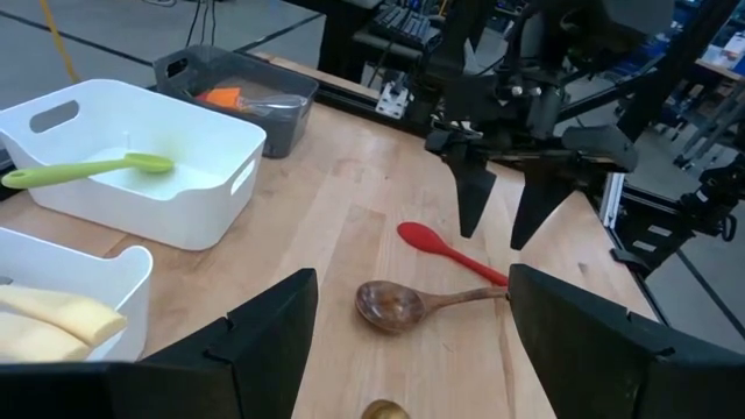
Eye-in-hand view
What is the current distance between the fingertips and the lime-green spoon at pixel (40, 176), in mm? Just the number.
297
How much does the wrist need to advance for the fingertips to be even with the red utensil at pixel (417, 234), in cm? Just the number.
33.7
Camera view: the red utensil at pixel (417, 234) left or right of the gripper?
right
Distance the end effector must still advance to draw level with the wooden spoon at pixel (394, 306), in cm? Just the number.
19.6
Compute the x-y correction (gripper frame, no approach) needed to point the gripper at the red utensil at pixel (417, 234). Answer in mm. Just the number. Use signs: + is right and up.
(41, -130)
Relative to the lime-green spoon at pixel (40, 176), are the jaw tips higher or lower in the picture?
lower
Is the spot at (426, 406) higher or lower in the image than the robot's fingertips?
lower
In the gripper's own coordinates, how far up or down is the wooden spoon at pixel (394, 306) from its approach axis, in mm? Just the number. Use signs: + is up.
-141
